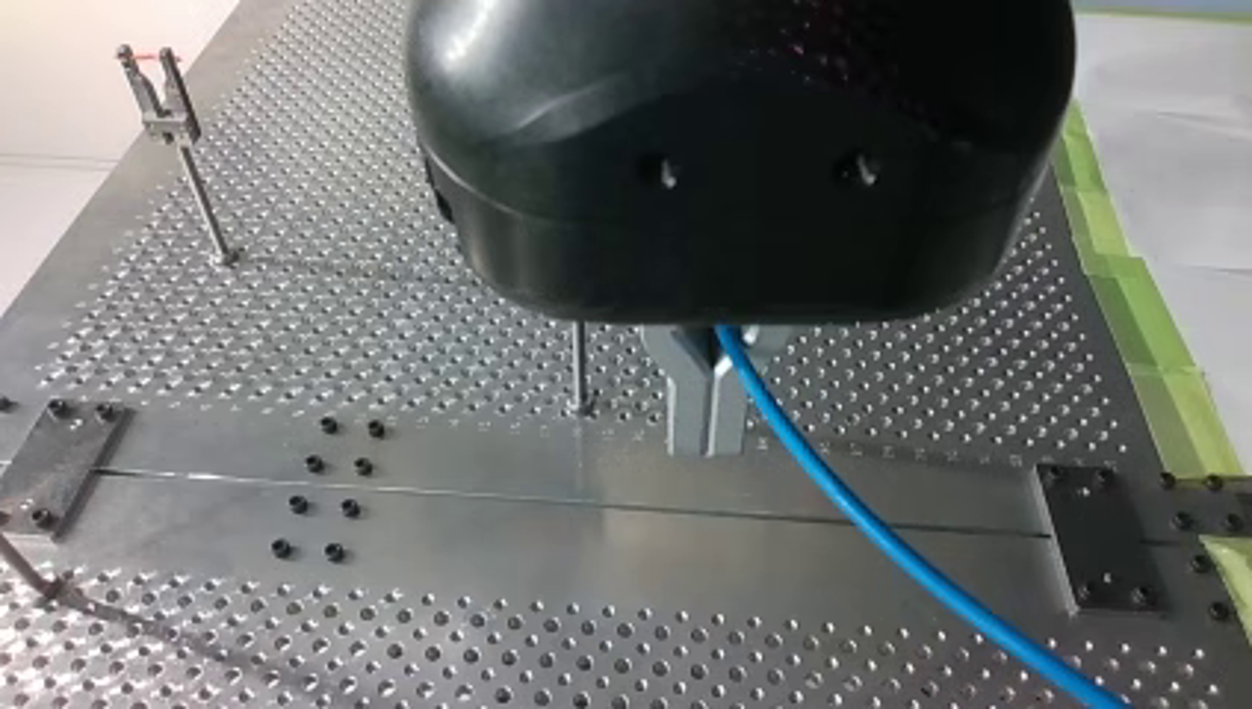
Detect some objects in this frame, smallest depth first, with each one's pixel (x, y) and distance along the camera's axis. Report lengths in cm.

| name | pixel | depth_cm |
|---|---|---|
| thin metal rod | [580, 350] | 57.5 |
| metal post with fork | [175, 122] | 58.2 |

